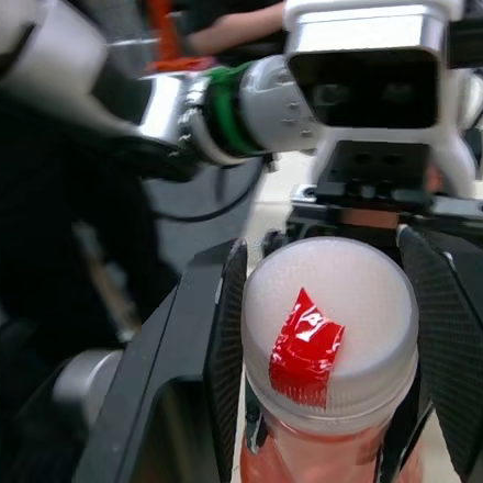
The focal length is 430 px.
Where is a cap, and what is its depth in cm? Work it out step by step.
Location: (326, 329)
Opposite edges: (329, 237), (329, 433)
Apparent span = 433 - 237 = 196 px
Real span ~ 4.2 cm
Depth = focal length * real span / apparent span = 430 * 4.2 / 196 = 9.2 cm
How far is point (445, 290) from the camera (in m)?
0.07
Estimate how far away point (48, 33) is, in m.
0.23
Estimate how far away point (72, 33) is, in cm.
24.6
